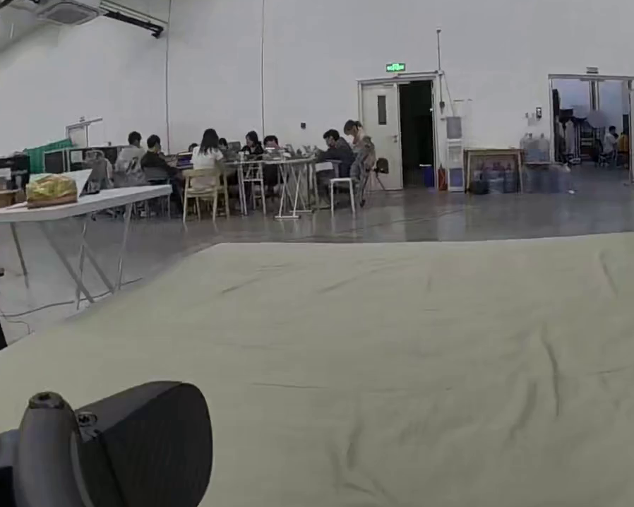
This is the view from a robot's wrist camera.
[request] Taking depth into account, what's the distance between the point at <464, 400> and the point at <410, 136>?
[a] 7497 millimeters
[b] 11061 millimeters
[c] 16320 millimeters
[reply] [a] 7497 millimeters
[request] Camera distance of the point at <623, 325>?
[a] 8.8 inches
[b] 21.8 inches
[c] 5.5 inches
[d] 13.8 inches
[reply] [b] 21.8 inches
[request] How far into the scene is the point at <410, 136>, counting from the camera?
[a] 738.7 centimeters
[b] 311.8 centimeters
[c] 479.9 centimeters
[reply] [a] 738.7 centimeters
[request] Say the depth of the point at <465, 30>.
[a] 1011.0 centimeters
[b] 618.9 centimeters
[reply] [b] 618.9 centimeters
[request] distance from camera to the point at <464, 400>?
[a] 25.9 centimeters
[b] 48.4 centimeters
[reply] [b] 48.4 centimeters
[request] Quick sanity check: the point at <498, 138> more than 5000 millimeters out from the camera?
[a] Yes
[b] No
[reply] [a] Yes
